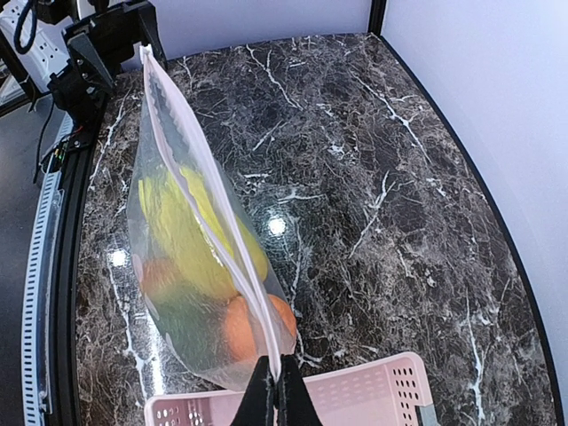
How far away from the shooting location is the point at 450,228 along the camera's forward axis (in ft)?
1.39

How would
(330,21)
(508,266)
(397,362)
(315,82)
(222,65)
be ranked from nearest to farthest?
(397,362) < (508,266) < (315,82) < (222,65) < (330,21)

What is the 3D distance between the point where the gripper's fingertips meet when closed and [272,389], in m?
0.02

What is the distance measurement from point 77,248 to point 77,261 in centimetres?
2.5

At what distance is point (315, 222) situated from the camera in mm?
441

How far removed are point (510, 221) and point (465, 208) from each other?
0.10m

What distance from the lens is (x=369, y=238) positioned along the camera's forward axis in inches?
16.69

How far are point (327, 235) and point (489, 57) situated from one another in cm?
41.8

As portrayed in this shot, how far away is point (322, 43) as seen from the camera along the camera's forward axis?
0.67 meters

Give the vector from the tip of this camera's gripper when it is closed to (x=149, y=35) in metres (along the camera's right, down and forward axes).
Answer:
(-0.123, -0.224, 0.150)

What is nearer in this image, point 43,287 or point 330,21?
point 43,287

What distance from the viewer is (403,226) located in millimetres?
429

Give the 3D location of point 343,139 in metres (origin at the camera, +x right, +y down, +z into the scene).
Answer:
(0.118, -0.129, 0.514)

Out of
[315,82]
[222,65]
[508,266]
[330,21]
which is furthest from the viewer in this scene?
[330,21]

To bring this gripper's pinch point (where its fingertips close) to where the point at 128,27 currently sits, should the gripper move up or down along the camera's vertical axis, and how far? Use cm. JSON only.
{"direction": "up", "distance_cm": 25.2}

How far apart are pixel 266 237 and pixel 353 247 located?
4.90 inches

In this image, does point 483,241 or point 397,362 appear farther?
point 483,241

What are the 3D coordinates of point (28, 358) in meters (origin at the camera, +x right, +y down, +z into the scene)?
(-0.402, 0.235, 0.343)

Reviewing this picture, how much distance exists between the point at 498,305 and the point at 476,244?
0.340 feet

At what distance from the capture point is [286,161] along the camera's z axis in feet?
1.63

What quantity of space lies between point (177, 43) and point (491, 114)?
2.395ft

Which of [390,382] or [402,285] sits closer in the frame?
[390,382]

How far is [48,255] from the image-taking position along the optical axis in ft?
1.41

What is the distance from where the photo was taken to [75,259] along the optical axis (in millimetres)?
427

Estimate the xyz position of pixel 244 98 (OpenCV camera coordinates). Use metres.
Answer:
(-0.062, -0.232, 0.580)

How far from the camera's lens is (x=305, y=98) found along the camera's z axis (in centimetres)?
56.9

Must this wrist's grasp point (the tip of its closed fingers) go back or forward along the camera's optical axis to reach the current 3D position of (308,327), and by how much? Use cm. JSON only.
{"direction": "forward", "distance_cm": 27.6}
